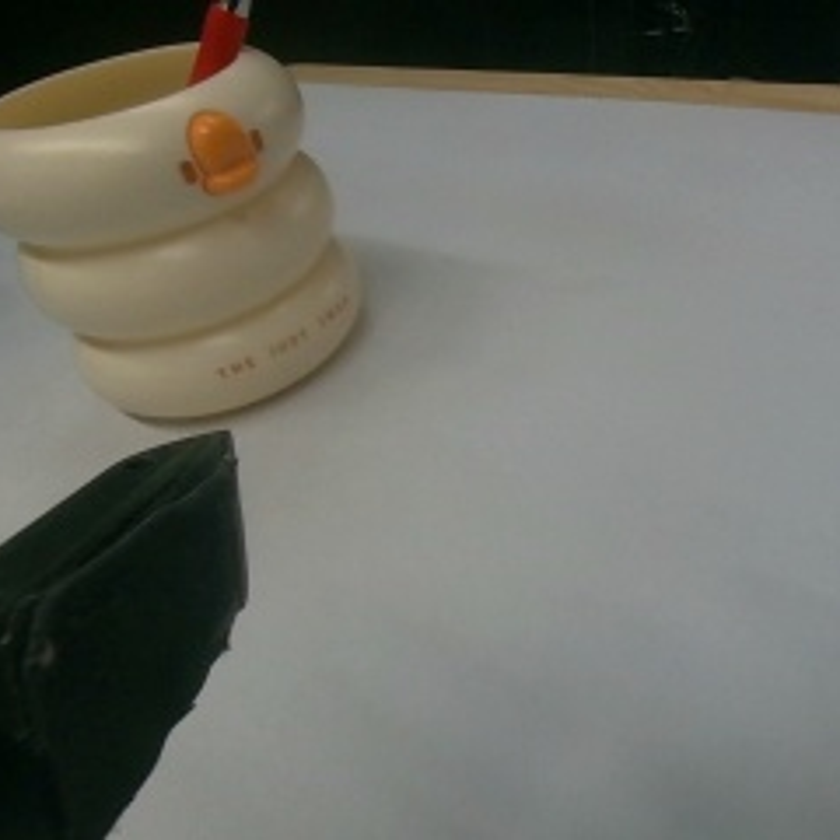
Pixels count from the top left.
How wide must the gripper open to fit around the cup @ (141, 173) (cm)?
Width-wise, the cup @ (141, 173) comes in at 9.4 cm.
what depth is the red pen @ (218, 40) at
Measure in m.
The camera sees the red pen @ (218, 40) at a depth of 0.230 m.
